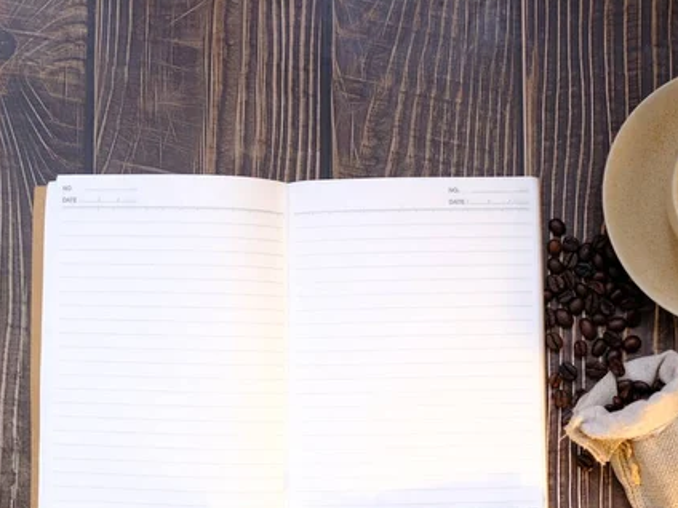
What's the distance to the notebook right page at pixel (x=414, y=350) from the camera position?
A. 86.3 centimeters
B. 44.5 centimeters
A
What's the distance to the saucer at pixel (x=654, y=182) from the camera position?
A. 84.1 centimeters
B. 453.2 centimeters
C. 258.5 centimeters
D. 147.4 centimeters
A
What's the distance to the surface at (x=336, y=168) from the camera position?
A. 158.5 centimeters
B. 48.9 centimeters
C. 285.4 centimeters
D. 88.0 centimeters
D
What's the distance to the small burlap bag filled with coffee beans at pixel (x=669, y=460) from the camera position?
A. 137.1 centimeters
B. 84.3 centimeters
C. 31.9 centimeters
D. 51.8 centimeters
B
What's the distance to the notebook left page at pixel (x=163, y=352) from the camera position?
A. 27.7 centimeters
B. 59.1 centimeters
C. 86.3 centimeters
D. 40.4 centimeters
C
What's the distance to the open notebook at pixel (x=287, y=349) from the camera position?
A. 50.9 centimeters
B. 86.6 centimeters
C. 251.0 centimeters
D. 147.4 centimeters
B
